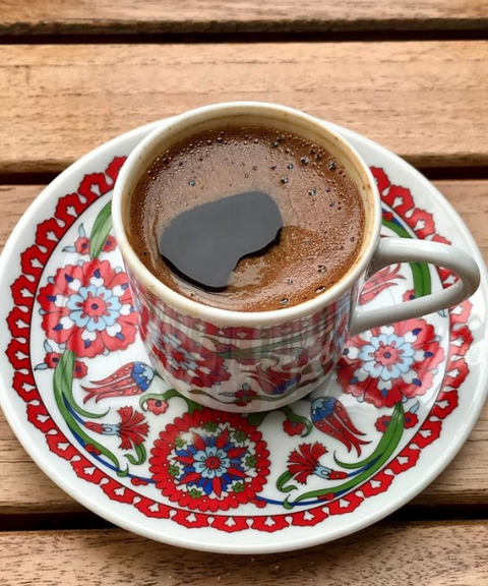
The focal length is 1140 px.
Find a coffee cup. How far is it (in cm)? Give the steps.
Pixel: (283, 334)
Edges: (136, 309), (466, 254)
Size in the image = √((466 - 136)² + (309 - 254)²) = 335 px
Real size ≈ 8.2 cm
Depth = focal length × real size / size in the image = 1140 × 8.2 / 335 = 27.9 cm
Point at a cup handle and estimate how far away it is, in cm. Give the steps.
Pixel: (428, 301)
Edges: (353, 312), (470, 256)
Size in the image = √((470 - 353)² + (312 - 256)²) = 130 px
Real size ≈ 3.1 cm
Depth = focal length × real size / size in the image = 1140 × 3.1 / 130 = 27.2 cm
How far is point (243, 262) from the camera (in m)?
0.288
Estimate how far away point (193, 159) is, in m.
0.301
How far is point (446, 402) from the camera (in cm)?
29.7
